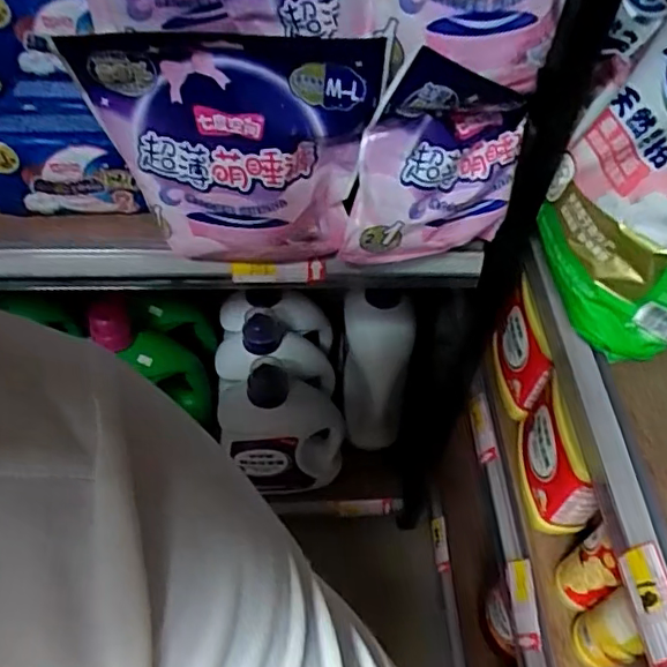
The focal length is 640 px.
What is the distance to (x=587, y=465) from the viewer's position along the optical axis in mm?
650

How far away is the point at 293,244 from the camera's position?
23.89 inches

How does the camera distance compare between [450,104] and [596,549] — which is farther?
[596,549]

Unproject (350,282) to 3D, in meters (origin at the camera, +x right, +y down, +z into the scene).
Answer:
(0.018, -0.055, 0.686)

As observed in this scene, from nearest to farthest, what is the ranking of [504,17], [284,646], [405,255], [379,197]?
1. [284,646]
2. [504,17]
3. [379,197]
4. [405,255]

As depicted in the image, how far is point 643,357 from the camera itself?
1.867 ft

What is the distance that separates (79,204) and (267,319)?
424 millimetres

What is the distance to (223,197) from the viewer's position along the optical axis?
55.6cm

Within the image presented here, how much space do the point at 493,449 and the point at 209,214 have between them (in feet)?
1.634

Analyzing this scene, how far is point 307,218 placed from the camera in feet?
1.893

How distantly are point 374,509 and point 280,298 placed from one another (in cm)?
41.0

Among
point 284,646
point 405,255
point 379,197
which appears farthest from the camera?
point 405,255

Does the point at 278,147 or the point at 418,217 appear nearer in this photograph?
the point at 278,147

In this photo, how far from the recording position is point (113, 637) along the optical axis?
169 millimetres

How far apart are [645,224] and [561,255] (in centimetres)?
8.5

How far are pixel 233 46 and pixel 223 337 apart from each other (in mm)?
712

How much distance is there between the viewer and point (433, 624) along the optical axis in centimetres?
121.1

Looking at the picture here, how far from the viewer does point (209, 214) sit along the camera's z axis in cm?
57.3

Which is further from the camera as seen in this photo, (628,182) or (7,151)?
(7,151)

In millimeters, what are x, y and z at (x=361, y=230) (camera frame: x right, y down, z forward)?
(26, -94, 583)

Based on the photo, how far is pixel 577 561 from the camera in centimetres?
67.7

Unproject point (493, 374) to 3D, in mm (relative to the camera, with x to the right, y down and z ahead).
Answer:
(220, 56, 885)

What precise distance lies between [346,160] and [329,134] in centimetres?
3.4
